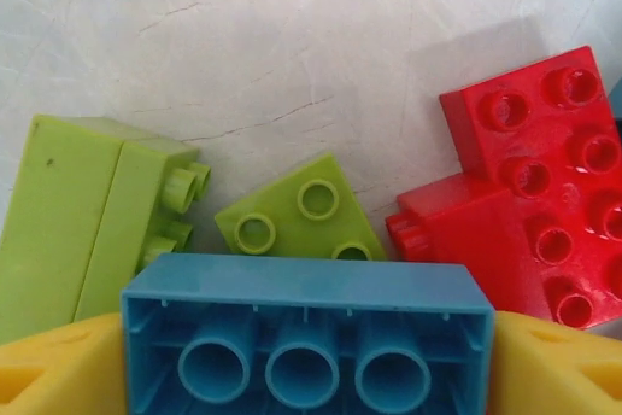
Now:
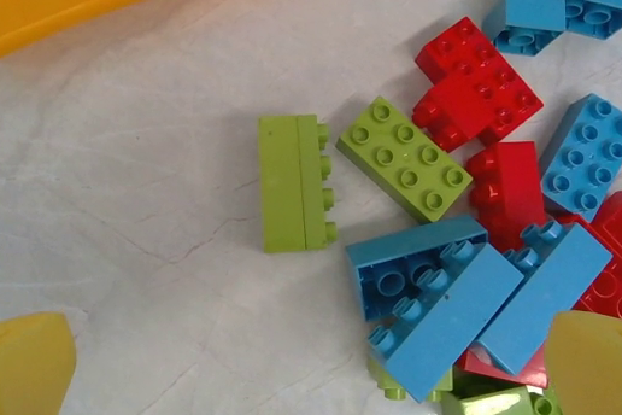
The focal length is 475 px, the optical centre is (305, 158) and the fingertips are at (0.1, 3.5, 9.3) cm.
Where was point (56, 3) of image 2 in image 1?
out of view
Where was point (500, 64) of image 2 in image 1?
[615, 186]
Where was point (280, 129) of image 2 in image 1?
[73, 163]
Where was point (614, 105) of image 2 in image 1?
out of view
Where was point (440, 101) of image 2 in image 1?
[436, 233]
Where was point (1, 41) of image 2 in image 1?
out of view
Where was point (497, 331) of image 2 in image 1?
out of view
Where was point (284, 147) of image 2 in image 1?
[69, 208]
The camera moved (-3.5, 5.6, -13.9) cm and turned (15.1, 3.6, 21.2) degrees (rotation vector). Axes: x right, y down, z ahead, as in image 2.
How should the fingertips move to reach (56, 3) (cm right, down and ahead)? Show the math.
In image 1: out of view, so can't triangulate
Depth by eye ≈ 22.8 cm
Right of the camera ≈ -12.1 cm
Down from the camera ≈ -7.5 cm
Offset = (right, down, depth) − fingertips = (-12.1, -7.5, 22.8) − (0.1, 3.5, 9.3) = (-12.2, -11.0, 13.5) cm
Would the fingertips close on that exact spot? no
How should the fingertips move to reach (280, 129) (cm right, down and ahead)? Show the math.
In image 1: (73, 163)
Lens distortion: small
With the camera's turn undone = (73, 163) rotated by (-15.1, -3.6, -21.2) degrees = (63, 391)
Disparity in y = 391 − 129 = 262 px
Pixels from centre = 391 − 158 = 233 px
Depth = (focal length × move down − pixels from centre × move ahead) ÷ disparity = (475 × 5.6 − 233 × (-13.9)) ÷ 262 = (2660 − (-3238.7)) ÷ 262 = 5898.7 ÷ 262 = 22.5 cm
Right of the camera = (x − centre x) × depth ÷ focal length = (280 − 305) × 22.5 ÷ 475 = -1.2 cm
Down from the camera = (y − centre y) × depth ÷ focal length = (129 − 158) × 22.5 ÷ 475 = -1.4 cm
Offset = (right, down, depth) − fingertips = (-1.2, -1.4, 22.5) − (0.1, 3.5, 9.3) = (-1.3, -4.9, 13.2) cm
Would the fingertips close on that exact spot? no
